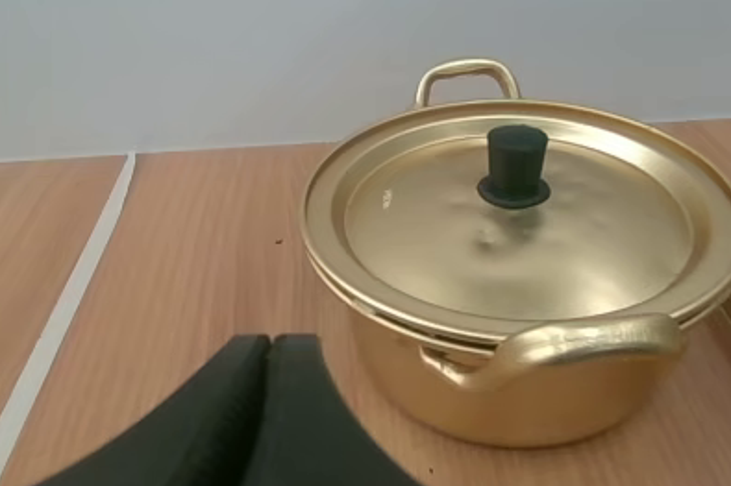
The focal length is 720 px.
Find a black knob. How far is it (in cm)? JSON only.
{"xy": [517, 148], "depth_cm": 26.4}
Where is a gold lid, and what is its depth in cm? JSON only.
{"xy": [639, 231], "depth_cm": 26.6}
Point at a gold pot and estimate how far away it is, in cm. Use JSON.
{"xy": [524, 302], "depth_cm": 23.8}
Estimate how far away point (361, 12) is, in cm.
45.3
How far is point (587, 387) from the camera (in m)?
0.237
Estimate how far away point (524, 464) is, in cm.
26.8
